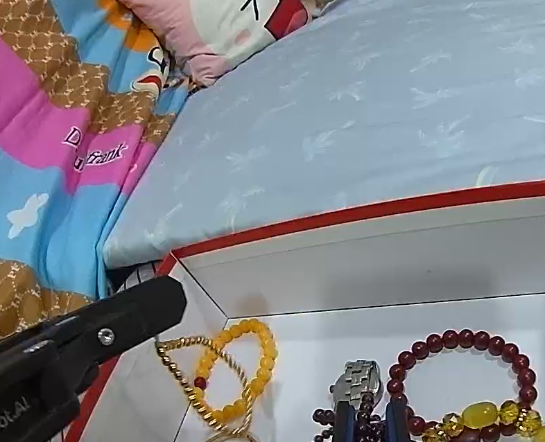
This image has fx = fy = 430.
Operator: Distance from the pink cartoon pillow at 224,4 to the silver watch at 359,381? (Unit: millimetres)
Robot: About 809 millimetres apart.
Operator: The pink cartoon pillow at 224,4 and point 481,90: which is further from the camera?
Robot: The pink cartoon pillow at 224,4 is farther.
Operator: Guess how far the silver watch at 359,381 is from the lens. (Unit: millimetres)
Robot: It's roughly 184 millimetres from the lens.
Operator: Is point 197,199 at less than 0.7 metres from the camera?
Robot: yes
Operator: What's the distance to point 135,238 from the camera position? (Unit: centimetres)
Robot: About 39 centimetres.
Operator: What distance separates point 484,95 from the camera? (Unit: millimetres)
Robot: Looks like 285 millimetres.
